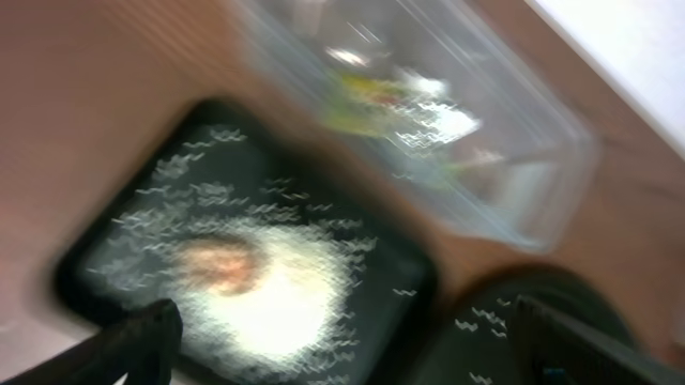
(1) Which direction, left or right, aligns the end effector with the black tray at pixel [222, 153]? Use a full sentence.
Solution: Aligning the TCP with the black tray at pixel [222, 153] requires a shift to the left.
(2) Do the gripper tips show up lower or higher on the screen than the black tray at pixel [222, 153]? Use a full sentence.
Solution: The gripper tips are lower in the shot.
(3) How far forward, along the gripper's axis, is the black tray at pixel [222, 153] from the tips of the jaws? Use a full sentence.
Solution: Projected onto the approach axis, the distance from the fingertips to the black tray at pixel [222, 153] comes to 21.8 centimetres.
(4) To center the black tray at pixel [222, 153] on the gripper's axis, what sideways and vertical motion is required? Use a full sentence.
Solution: To line the gripper up with the black tray at pixel [222, 153] in its own frame, it should move 10.8 centimetres to the left and 3.1 centimetres down.
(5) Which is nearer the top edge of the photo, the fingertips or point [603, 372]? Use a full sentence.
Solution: The fingertips are closer to the top edge than point [603, 372].
